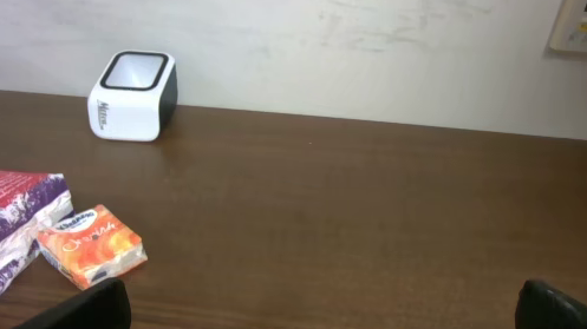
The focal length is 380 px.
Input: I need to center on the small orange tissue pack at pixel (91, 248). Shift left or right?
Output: left
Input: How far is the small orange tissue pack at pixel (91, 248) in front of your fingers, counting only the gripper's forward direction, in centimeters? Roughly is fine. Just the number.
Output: 17
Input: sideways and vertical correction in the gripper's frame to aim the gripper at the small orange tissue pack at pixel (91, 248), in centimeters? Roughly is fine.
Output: 18 left and 11 down
